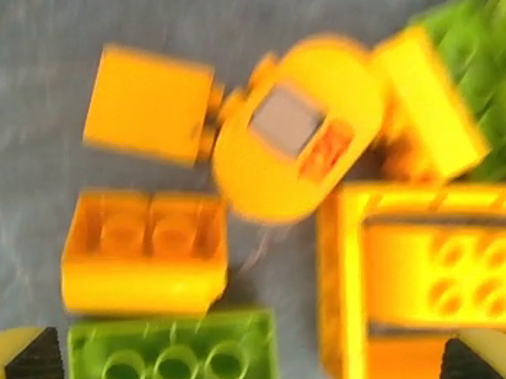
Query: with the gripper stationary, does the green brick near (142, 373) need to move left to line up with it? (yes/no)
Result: No
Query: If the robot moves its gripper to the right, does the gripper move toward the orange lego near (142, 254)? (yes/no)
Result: No
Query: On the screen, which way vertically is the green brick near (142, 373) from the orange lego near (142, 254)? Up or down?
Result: Down
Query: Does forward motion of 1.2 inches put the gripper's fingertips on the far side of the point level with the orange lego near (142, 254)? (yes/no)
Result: No
